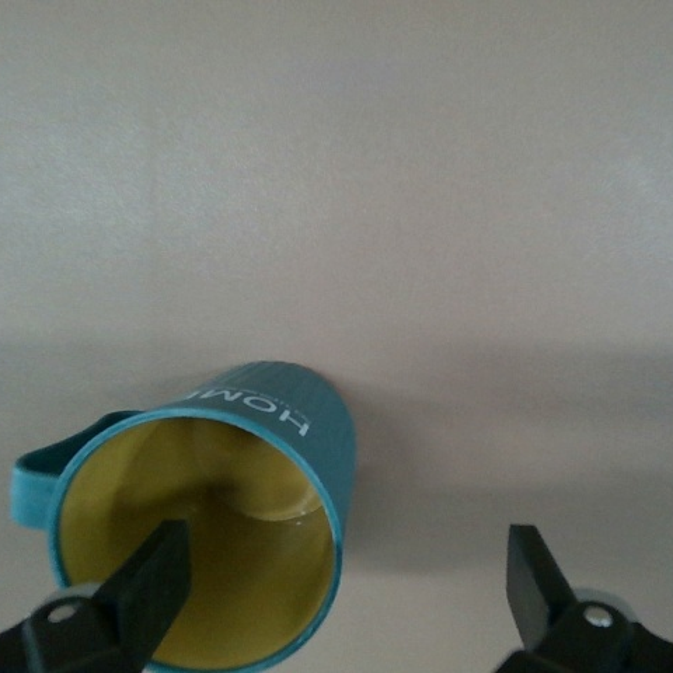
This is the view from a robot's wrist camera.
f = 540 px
Query: In the direction the gripper is pointing, how far off is the handle?
Result: about 12 mm
Query: In the direction the gripper is pointing, how far off is the cup?
Result: about 86 mm
Query: To center the gripper's aim on the handle, which vertical direction in the camera picture?
Result: up
Query: By how much, and which way, is the handle off to the side of the gripper?
Result: left 102 mm
Query: Is the cup on the gripper's line, within 25 mm? (Y/N)
Result: N
